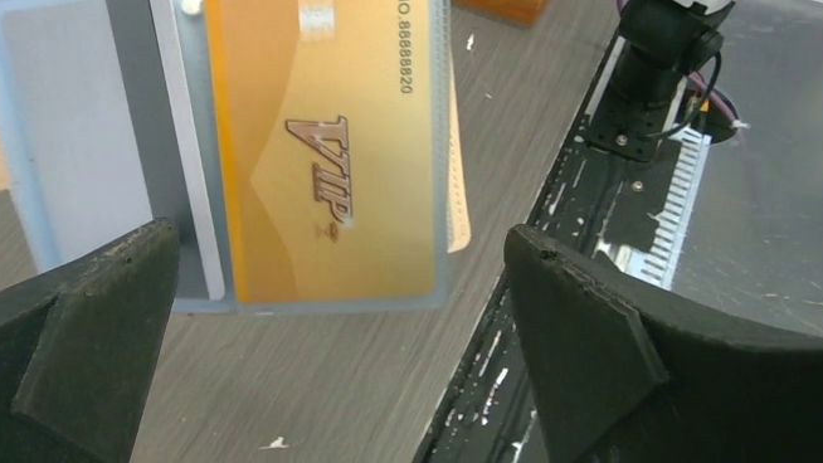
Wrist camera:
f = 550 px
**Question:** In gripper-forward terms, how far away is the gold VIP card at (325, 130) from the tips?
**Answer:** 12 mm

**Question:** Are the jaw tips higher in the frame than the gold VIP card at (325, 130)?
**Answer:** no

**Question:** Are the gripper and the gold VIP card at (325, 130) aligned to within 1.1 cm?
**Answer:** no

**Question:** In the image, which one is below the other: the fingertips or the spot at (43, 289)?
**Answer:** the spot at (43, 289)

